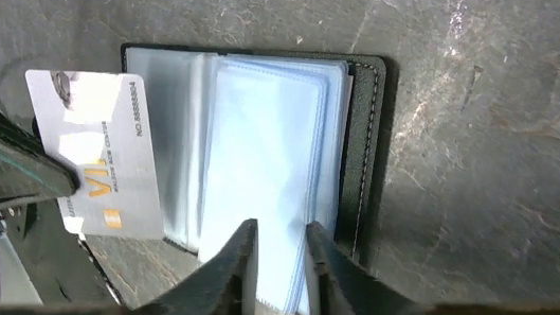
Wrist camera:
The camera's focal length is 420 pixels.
Relative to my fingers, the white card is on my left.
Along where the gripper points, the separation between its tips and the white card is 53 mm.
